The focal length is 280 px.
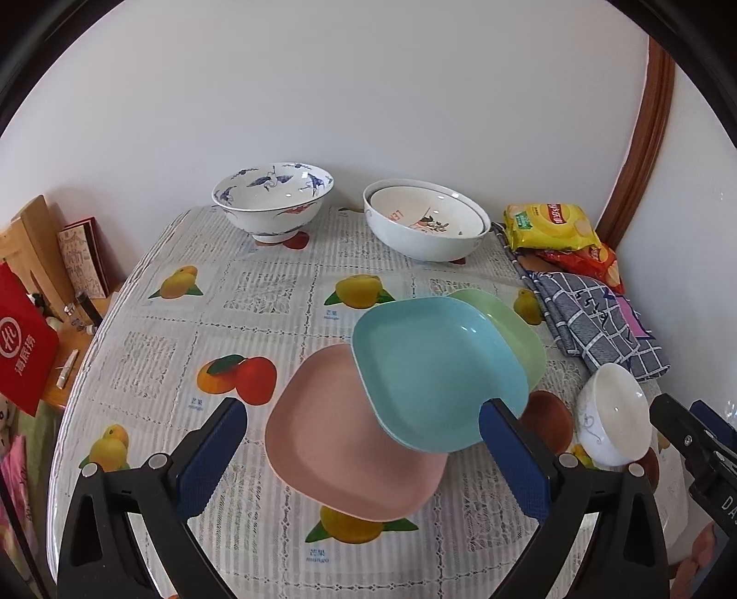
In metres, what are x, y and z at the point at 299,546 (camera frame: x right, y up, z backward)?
(-0.049, -0.170, -0.161)

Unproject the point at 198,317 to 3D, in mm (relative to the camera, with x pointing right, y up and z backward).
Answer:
(-193, 4, -291)

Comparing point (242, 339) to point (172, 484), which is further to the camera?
point (242, 339)

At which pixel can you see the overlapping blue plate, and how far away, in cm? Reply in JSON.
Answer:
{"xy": [437, 368], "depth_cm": 24.1}

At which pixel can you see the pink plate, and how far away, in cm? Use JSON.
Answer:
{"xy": [341, 441], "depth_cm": 21.8}

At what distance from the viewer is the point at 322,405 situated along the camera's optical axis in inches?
9.17

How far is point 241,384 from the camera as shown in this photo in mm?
248

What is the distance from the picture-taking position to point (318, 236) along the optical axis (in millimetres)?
419

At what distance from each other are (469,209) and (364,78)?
11.15 inches

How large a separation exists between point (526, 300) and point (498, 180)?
267 millimetres

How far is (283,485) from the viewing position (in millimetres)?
194

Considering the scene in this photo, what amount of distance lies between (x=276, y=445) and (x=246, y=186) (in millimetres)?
398

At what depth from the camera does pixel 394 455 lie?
0.212m

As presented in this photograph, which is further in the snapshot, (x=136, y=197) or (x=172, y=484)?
(x=136, y=197)

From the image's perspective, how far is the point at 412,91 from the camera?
348mm

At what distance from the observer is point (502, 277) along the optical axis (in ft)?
1.329

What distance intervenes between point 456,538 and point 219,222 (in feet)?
1.759

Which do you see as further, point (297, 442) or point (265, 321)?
point (265, 321)

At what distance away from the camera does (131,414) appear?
20.2cm
